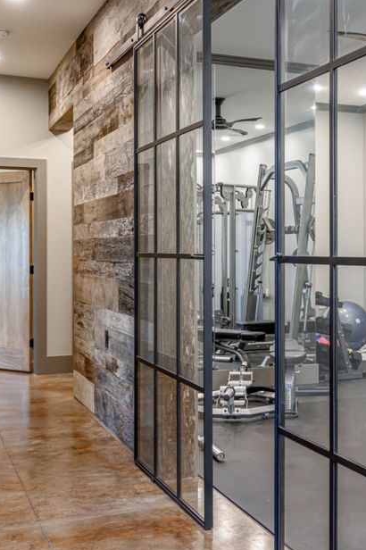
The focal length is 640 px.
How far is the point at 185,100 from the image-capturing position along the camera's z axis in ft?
9.69

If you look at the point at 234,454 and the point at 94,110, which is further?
the point at 94,110

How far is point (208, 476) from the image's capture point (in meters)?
2.77

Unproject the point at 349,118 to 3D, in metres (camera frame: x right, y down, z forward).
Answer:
(0.46, -0.44, 1.79)

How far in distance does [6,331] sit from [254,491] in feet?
13.5

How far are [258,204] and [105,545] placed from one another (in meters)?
4.42

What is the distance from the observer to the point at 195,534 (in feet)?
8.92

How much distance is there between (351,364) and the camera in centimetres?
179

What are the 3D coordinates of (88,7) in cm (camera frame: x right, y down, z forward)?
(-65, -186, 443)

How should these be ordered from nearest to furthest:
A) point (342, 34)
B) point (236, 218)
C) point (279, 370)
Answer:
point (342, 34) → point (279, 370) → point (236, 218)

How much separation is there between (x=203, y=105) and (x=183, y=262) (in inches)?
27.9

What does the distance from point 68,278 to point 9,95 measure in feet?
6.19

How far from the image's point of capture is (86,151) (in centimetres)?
479

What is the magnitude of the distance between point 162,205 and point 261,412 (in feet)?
6.80

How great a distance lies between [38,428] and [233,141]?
190 inches

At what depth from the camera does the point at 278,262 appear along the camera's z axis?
2.11 metres

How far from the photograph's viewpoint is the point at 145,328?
3450mm

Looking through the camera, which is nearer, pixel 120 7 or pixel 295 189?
pixel 295 189

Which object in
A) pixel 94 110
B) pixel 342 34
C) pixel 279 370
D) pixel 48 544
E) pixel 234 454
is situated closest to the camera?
pixel 342 34

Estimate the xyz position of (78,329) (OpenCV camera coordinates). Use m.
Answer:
(-0.85, 0.44, 5.15)

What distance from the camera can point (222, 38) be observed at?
17.5 feet

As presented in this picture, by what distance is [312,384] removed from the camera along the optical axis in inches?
76.7

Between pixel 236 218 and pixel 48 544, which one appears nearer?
pixel 48 544
